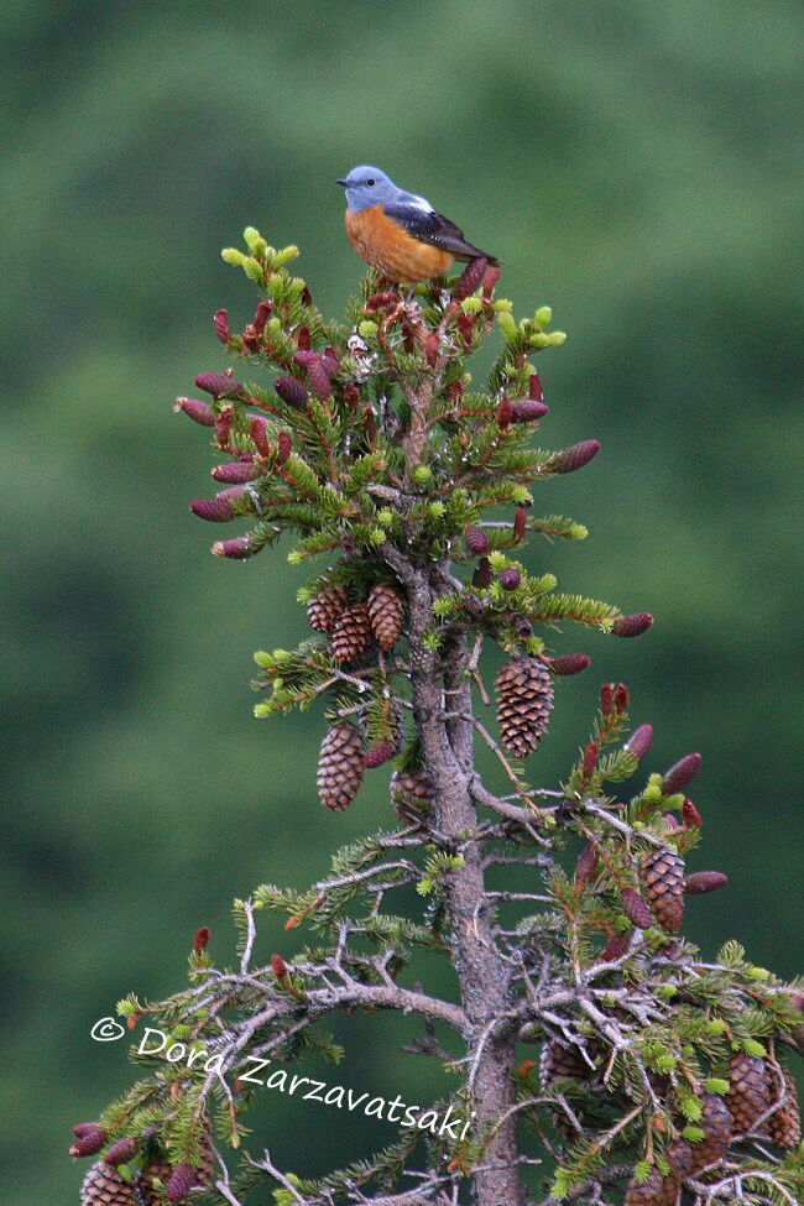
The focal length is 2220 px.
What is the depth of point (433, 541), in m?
2.023
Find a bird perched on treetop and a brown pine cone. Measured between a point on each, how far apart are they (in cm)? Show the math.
Bird perched on treetop: at (401, 229), depth ≈ 212.4 cm
Brown pine cone: at (523, 704), depth ≈ 197.1 cm
Gap across the image ≈ 45.9 cm
Depth gap = 212.4 - 197.1 = 15.3 cm
Distance = sqrt(gap across the image^2 + depth gap^2) = sqrt(45.9^2 + 15.3^2) = 48.4 cm
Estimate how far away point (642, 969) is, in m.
1.941
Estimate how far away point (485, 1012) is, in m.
2.048
